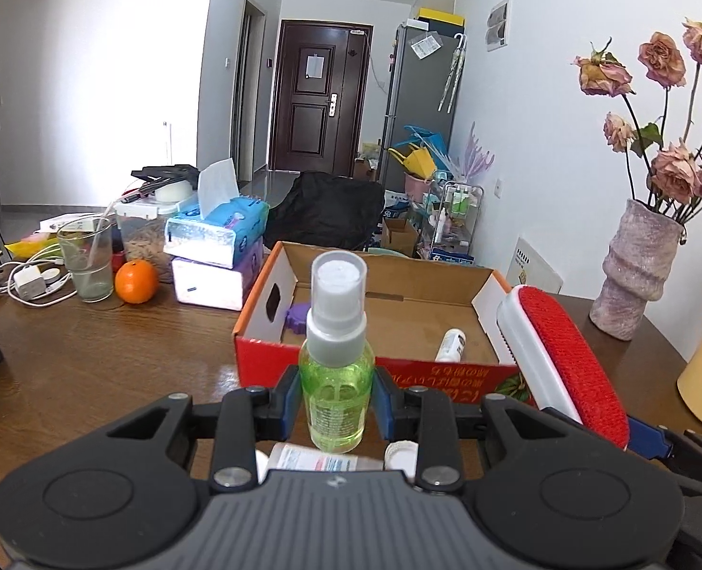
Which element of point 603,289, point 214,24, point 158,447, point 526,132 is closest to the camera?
point 158,447

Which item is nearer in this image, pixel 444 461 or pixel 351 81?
pixel 444 461

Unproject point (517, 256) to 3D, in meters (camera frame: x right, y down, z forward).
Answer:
(0.748, -0.127, 1.468)

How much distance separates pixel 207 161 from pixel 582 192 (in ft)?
8.860

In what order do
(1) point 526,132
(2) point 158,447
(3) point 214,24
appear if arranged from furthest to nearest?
1. (3) point 214,24
2. (1) point 526,132
3. (2) point 158,447

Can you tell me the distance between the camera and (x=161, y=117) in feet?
7.330

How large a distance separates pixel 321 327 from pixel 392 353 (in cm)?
32.7

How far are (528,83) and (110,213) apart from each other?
1.797 m

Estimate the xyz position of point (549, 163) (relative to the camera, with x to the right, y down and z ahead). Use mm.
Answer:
(830, -505, 1252)

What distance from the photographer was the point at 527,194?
144.5cm

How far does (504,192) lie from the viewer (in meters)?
1.698

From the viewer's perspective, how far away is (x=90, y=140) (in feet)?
7.456

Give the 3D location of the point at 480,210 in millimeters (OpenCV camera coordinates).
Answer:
(776, -447, 2002)

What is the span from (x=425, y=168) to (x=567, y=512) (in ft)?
8.630

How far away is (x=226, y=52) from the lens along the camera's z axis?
2464 mm

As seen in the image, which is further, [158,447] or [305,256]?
[305,256]

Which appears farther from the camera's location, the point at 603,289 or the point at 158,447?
the point at 603,289

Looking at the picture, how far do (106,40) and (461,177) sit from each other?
3011 mm

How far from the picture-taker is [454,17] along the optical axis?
2331 mm

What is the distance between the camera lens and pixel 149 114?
221.4 centimetres

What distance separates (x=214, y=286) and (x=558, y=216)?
125.8 cm

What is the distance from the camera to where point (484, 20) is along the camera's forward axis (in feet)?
6.186

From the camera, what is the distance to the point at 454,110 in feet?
8.666
